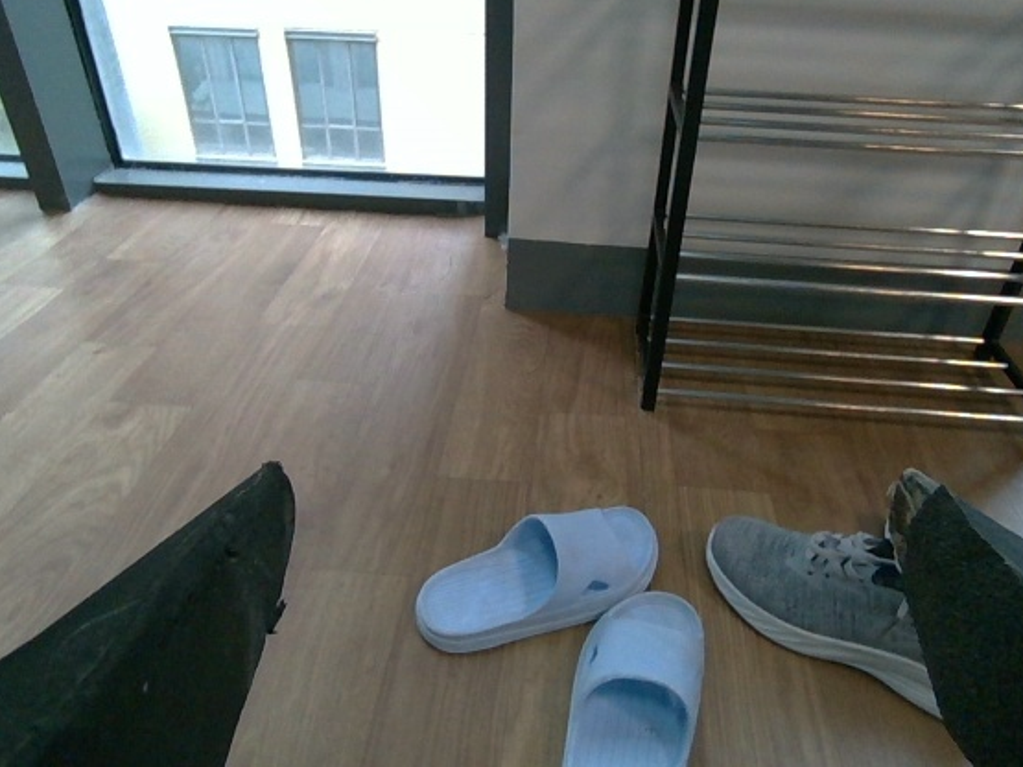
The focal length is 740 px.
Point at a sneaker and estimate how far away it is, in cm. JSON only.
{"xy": [821, 592], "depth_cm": 63.4}
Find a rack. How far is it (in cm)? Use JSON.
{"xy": [891, 369], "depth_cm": 97.3}
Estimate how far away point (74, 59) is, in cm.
141.2
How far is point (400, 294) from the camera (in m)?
1.132
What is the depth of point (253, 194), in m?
1.413
